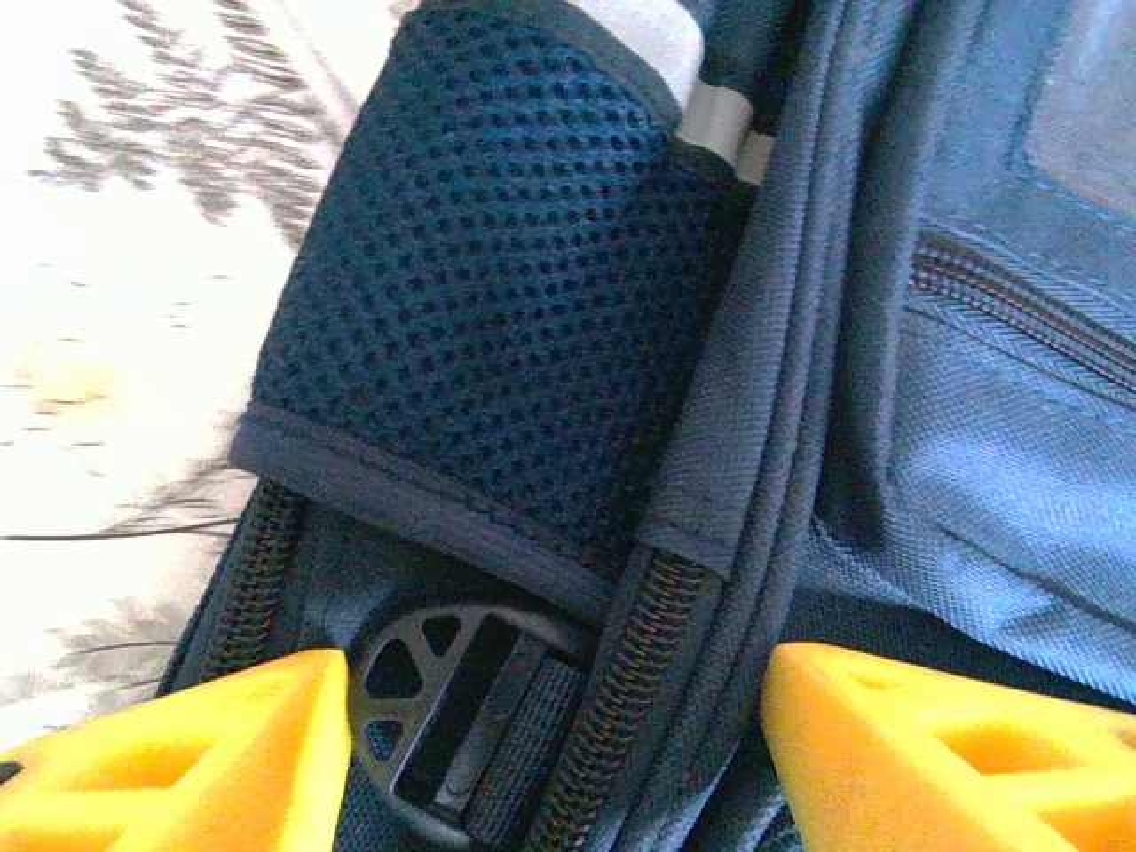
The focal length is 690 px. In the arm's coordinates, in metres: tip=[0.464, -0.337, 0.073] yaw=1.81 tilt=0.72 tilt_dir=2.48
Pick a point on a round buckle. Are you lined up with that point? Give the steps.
Round buckle: pixel (444, 684)
Where the gripper would land if lowered straight down: (587, 680)
Offset right in the image ≈ -0.019 m
Offset up in the image ≈ 0.003 m
Image right, in the arm's axes = (cos(yaw), sin(yaw)) = (cos(1.81), sin(1.81)) = (-0.237, 0.972)
Image up, in the arm's axes = (-sin(yaw), cos(yaw)) = (-0.972, -0.237)
Move = offset right × image right + offset up × image up = -0.019 × (-0.237, 0.972) + 0.003 × (-0.972, -0.237) = (0.002, -0.019) m
Target = tip + move = (0.464, -0.337) + (0.002, -0.019) = (0.466, -0.356) m
Length of the move = √(0.002² + (-0.019)²) = 0.019 m
Lined up (within 0.02 m)? 0.019 < 0.02, so yes
